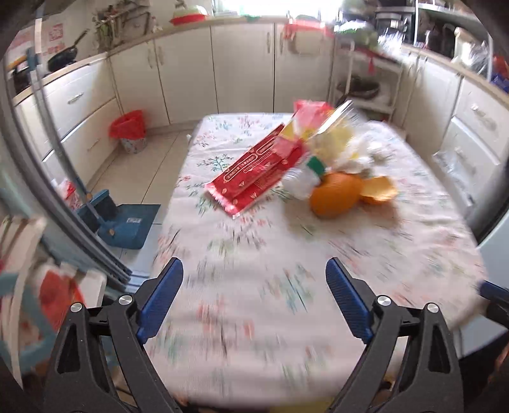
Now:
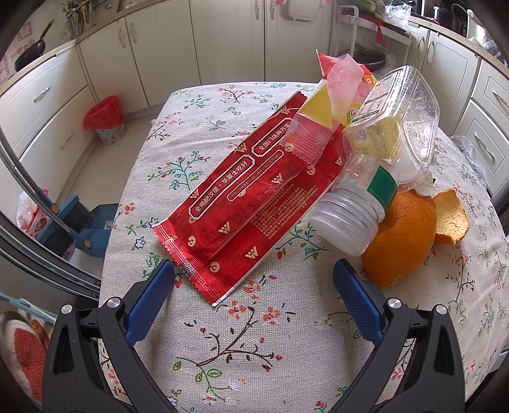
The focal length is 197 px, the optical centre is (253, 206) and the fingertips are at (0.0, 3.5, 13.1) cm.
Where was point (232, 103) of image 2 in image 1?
[246, 128]
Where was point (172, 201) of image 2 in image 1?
[212, 176]
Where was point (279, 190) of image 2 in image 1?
[268, 169]
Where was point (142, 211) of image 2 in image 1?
[195, 179]
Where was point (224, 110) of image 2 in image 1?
[241, 132]
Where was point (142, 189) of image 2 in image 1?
[194, 170]
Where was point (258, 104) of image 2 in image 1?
[262, 130]
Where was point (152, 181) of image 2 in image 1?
[200, 166]
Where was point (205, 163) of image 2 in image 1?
[230, 160]
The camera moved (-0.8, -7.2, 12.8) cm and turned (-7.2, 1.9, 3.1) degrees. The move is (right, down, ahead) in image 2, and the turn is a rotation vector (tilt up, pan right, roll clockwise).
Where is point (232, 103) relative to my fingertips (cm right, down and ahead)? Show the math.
In image 1: (246, 128)
Lens distortion: too large to triangulate
Estimated depth ≈ 22.9 cm
Right of the camera ≈ -2.7 cm
Down from the camera ≈ -13.5 cm
From the fingertips = (right, down, depth) - fingertips = (-2.7, -13.5, 22.9) - (0.0, 3.5, 13.1) = (-2.7, -17.0, 9.8) cm
If I closed now, would that point be between the fingertips? no
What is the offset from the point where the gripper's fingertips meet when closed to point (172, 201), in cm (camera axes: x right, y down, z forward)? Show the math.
In image 1: (212, 176)
Lens distortion: small
Without the rotation = (212, 176) rotated by (7.2, -1.9, -3.1) degrees = (202, 152)
Parallax in y = 152 - 201 = -49 px
Pixels from centre = 152 - 206 = -54 px
Depth = (focal length · move down - pixels from centre · move ahead) / parallax = (197 · (-7.2) - (-54) · 12.8) / (-49) = (-1418.4 - (-691.2)) / (-49) = -727.2 / (-49) = 14.8 cm
Right of the camera ≈ -6.5 cm
Down from the camera ≈ -0.4 cm
From the fingertips = (right, down, depth) - fingertips = (-6.5, -0.4, 14.8) - (0.0, 3.5, 13.1) = (-6.5, -3.9, 1.7) cm
If I closed now, would that point be between the fingertips? no
